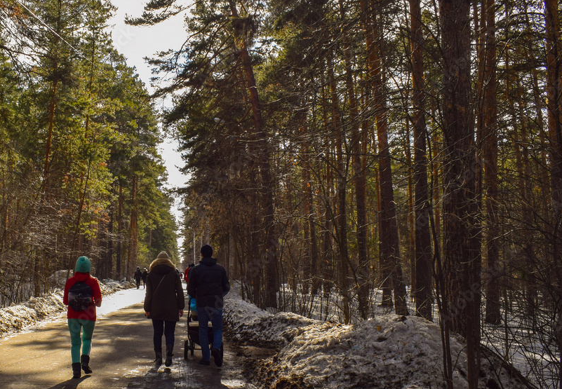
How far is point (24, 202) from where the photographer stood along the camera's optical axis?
14.8 m

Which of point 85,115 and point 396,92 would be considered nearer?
point 396,92

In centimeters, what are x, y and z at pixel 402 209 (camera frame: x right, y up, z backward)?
(173, -22, -688)

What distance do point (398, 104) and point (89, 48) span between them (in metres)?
22.8

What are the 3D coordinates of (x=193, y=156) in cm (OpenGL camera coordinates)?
(-395, 172, -2198)

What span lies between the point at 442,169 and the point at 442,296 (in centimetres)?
134

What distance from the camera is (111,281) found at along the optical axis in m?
42.1

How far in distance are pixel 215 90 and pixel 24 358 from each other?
12.4 meters

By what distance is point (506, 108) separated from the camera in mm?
4854

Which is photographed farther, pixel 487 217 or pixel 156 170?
pixel 156 170

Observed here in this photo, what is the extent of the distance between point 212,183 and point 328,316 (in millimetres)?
7432

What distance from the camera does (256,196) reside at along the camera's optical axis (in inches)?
709

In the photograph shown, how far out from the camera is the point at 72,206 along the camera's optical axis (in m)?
25.4

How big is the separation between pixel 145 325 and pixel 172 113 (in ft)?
28.6

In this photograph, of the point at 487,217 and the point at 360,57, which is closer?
the point at 487,217

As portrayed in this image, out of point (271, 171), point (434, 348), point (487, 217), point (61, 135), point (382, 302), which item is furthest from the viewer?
point (61, 135)

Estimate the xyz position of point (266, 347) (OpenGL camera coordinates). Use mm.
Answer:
(-310, -3229, -10201)

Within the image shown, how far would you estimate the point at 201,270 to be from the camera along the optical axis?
29.0ft

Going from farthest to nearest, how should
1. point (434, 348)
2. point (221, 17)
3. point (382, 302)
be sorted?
point (221, 17) → point (382, 302) → point (434, 348)

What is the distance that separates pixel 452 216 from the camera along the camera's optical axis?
5.03m

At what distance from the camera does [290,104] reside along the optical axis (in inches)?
247

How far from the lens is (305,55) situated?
324 inches

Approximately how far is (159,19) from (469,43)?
550 inches
